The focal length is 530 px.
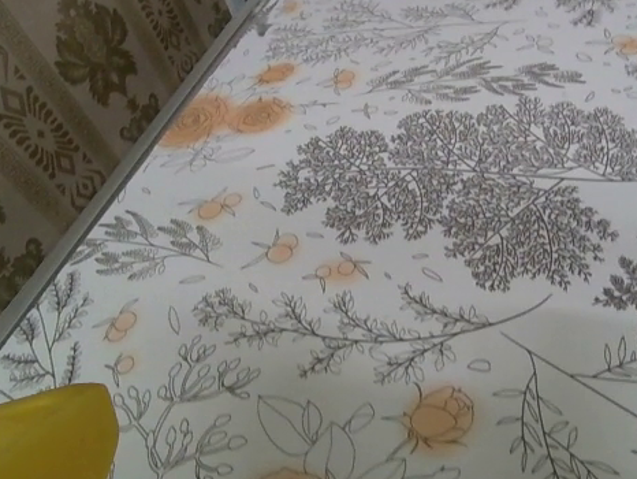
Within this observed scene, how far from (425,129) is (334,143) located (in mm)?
45

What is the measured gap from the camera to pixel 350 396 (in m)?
0.17

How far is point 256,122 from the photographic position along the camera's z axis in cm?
28.5

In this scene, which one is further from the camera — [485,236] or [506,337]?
[485,236]

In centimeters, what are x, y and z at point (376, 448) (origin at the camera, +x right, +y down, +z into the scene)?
(1.7, 6.2, 16.0)

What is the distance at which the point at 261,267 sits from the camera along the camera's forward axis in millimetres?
219

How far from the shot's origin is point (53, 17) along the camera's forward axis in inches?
12.97

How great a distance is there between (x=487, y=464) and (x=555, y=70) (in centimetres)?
18.9

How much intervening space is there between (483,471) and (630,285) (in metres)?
0.08

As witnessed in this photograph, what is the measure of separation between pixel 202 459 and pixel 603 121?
8.02 inches

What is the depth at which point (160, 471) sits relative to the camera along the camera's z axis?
17.6cm

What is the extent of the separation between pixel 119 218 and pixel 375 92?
0.14 metres

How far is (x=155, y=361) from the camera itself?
204mm

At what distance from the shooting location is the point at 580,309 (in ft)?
0.55

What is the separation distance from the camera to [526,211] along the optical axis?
19.9 cm

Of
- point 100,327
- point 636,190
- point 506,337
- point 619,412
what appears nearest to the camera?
point 619,412

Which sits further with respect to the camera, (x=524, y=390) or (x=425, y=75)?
(x=425, y=75)

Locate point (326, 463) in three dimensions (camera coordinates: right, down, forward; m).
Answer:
(0.002, 0.066, 0.162)

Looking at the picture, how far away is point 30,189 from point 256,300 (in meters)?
0.20

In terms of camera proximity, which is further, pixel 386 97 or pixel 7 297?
pixel 7 297

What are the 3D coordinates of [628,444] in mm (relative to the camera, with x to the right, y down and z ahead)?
(84, 56, 141)

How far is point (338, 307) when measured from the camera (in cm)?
19.6

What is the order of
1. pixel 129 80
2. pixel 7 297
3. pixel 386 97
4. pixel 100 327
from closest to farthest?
pixel 100 327 → pixel 386 97 → pixel 7 297 → pixel 129 80
